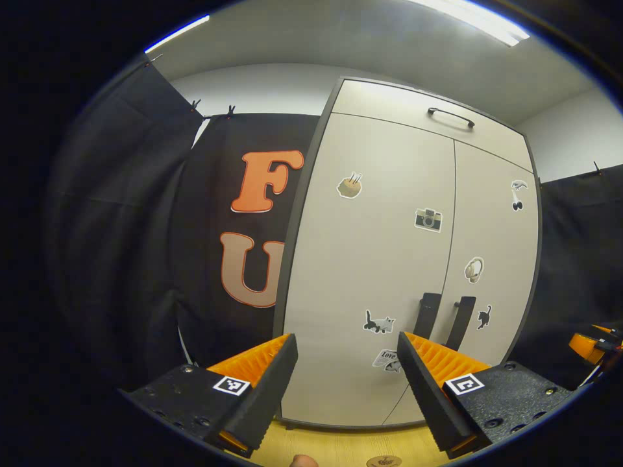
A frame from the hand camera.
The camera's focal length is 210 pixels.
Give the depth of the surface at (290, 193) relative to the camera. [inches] approximately 34.1 inches
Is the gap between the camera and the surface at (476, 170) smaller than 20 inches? yes
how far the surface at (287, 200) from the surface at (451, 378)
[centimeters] approximately 85.3 centimeters
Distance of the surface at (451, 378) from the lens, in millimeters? approximately 60 millimeters
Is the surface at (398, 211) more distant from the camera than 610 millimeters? no
